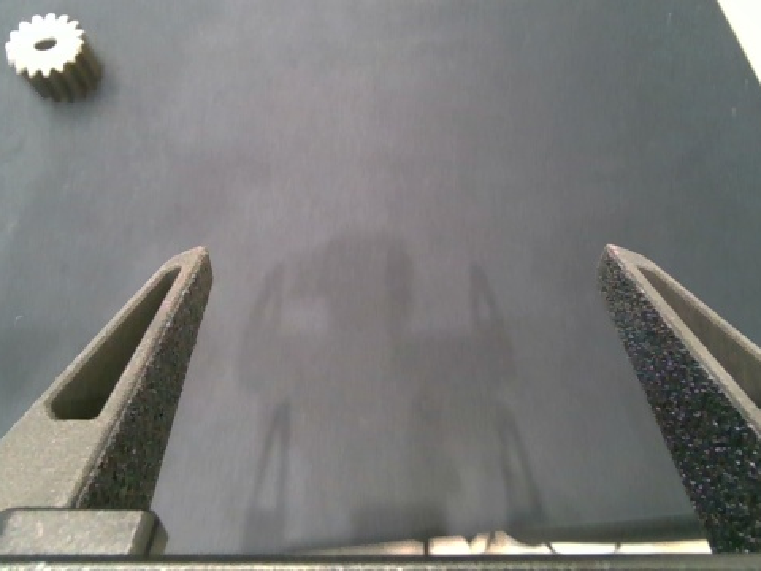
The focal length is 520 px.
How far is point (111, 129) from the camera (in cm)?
29.5
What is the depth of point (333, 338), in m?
0.249
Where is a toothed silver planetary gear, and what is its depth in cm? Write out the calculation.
Location: (49, 53)
Endpoints: (20, 76), (85, 43)
Apparent span = sqrt((85 - 20)**2 + (76 - 43)**2) = 73 px
Physical span ~ 4.1 cm
Distance = focal length * physical span / apparent span = 520 * 4.1 / 73 = 29.2 cm
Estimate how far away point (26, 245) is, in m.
0.267
